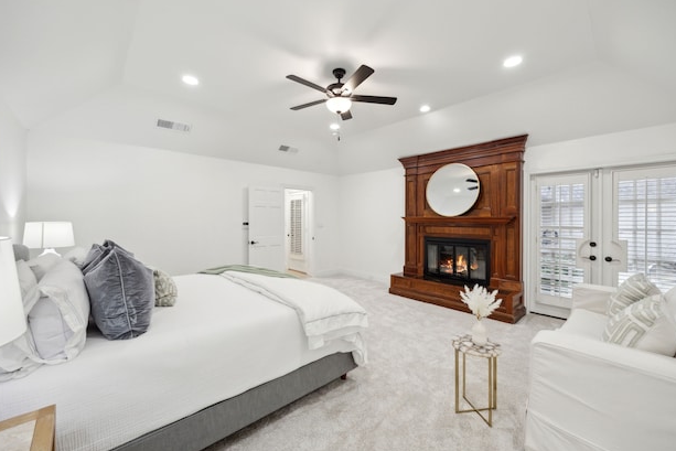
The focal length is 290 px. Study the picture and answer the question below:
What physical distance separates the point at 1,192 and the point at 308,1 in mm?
3124

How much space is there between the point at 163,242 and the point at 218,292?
2.80 meters

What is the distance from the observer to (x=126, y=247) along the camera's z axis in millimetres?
4268

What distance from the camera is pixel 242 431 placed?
5.93ft

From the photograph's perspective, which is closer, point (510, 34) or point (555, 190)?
point (510, 34)

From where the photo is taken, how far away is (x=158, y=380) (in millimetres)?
1395

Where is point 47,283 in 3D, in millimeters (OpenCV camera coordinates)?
(-1349, 271, 1341)

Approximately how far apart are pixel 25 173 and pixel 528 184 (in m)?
6.51

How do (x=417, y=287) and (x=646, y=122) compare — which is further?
(x=417, y=287)

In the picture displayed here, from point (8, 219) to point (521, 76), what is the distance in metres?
5.38

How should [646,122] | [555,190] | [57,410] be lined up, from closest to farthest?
1. [57,410]
2. [646,122]
3. [555,190]

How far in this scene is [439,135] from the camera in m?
4.51

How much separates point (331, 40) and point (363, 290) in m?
4.07

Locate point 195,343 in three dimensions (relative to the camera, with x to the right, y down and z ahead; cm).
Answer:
(-76, 63, 153)

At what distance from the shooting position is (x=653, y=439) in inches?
50.0

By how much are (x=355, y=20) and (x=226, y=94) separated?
198 cm

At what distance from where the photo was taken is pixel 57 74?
8.26 feet

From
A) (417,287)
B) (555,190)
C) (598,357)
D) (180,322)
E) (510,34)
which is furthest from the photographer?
(417,287)

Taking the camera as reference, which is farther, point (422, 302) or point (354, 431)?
point (422, 302)

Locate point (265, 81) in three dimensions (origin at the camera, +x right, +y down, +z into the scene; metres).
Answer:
(-0.82, -1.63, 3.22)

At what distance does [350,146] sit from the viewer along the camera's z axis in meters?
5.83

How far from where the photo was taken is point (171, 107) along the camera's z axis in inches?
152

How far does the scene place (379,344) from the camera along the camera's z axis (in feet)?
9.90
